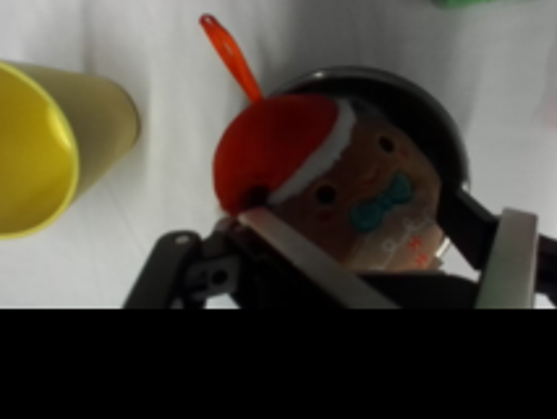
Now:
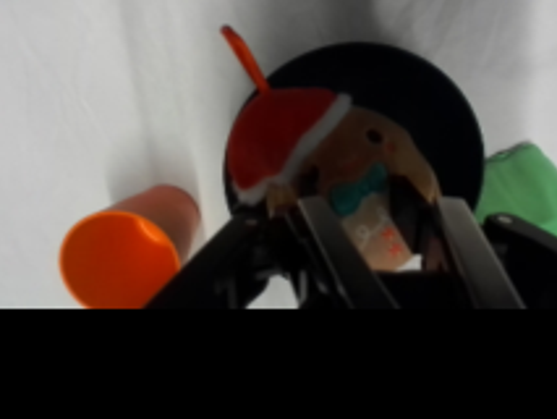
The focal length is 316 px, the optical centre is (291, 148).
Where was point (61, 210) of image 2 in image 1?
out of view
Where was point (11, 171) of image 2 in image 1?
out of view
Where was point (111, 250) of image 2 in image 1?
out of view
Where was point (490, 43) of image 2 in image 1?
out of view
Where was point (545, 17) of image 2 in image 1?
out of view
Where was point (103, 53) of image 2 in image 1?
out of view
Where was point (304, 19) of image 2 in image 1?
out of view
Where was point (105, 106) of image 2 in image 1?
out of view
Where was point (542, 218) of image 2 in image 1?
out of view
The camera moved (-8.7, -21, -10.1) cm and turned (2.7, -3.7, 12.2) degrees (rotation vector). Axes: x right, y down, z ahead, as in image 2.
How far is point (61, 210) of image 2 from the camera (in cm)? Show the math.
In image 1: out of view, so can't triangulate
Estimated depth ≈ 28.5 cm
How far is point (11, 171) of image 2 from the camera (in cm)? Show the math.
In image 1: out of view, so can't triangulate
Estimated depth ≈ 27.8 cm
